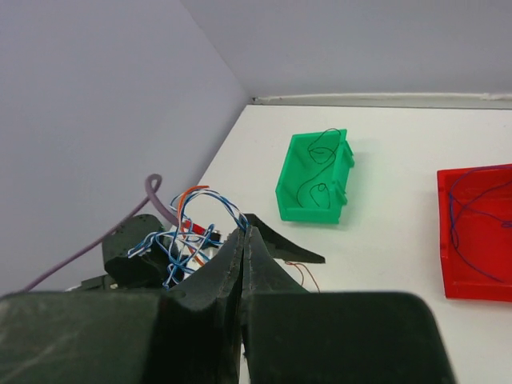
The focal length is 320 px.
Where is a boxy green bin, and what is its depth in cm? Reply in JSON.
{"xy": [310, 190], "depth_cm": 67.0}
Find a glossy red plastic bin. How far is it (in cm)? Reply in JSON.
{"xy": [477, 268], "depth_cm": 44.8}
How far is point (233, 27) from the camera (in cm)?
76.5
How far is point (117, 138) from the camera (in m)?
0.717
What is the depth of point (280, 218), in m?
0.680
